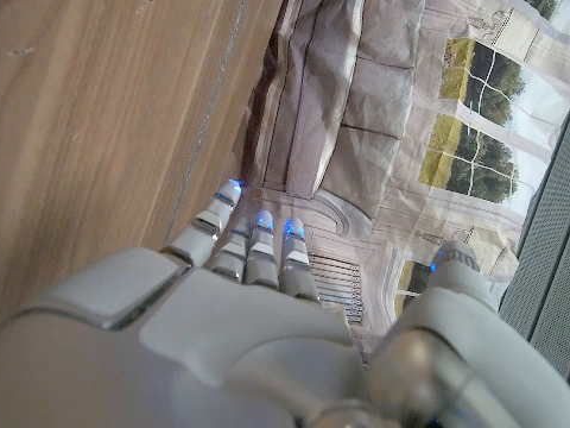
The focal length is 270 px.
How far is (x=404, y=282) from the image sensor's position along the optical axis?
0.702 m

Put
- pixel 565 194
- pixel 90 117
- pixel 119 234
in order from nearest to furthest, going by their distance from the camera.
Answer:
pixel 90 117 < pixel 119 234 < pixel 565 194

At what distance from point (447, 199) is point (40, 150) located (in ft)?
2.307

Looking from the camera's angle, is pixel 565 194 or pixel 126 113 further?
pixel 565 194

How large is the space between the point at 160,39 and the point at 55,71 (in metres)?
0.105

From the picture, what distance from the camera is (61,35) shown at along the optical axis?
14.1cm

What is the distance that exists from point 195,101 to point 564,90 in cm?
96.8

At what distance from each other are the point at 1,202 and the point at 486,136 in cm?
82.6

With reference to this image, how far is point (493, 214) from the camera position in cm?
62.7

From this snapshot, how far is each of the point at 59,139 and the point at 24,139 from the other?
0.022 meters

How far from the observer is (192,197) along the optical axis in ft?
1.525

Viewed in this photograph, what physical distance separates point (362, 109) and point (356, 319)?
461mm

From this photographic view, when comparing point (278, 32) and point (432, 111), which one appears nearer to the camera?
point (432, 111)

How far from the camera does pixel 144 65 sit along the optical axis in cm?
21.5

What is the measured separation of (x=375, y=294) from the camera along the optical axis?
68.0cm

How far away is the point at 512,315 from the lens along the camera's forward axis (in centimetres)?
131.2

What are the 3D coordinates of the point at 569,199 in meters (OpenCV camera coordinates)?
(1.412, -0.066, 1.290)

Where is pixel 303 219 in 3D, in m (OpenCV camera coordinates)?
(0.043, 0.012, 0.611)

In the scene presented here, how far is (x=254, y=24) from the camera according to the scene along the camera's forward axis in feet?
1.575

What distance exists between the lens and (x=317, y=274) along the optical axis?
2.007ft

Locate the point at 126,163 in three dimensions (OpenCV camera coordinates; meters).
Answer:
(-0.137, -0.040, 0.235)

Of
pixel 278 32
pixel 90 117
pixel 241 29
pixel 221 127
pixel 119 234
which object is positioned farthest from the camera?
pixel 278 32

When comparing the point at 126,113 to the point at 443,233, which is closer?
the point at 126,113
